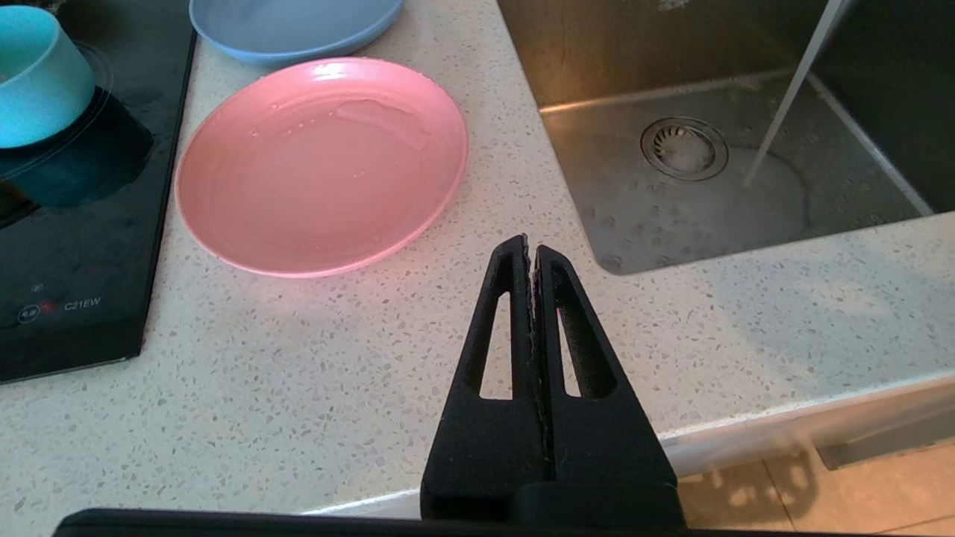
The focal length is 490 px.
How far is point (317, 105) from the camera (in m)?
0.39
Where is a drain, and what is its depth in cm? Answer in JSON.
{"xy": [681, 144], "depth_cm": 67.2}
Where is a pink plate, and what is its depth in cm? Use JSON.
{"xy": [319, 174], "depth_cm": 36.3}
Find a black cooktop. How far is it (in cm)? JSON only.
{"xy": [84, 181], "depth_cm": 36.5}
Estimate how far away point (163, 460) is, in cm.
25.7
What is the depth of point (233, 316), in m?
0.30
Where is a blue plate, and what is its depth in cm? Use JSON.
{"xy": [270, 32], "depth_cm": 46.2}
